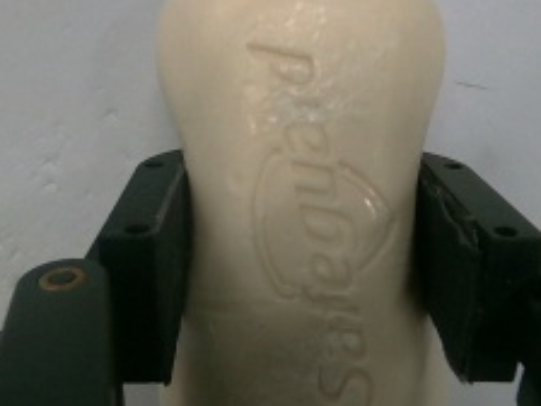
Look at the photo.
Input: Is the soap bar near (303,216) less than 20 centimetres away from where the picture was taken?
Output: yes
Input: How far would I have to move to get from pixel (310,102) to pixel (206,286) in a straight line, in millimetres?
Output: 37 millimetres
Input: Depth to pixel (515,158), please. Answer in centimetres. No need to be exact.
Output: 12 centimetres
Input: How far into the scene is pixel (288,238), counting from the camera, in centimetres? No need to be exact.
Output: 9 centimetres
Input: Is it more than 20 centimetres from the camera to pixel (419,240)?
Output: no
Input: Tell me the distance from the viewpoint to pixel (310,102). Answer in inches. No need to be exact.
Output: 3 inches
